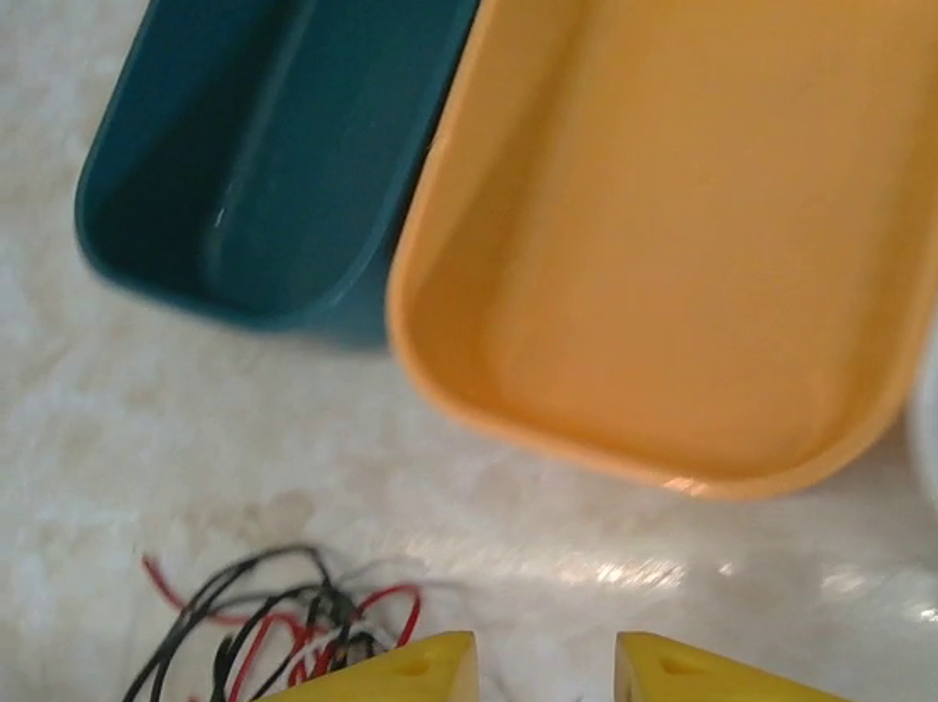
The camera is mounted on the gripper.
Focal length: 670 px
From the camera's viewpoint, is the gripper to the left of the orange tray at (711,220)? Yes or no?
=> yes
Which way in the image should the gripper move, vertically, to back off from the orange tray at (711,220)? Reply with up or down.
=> down
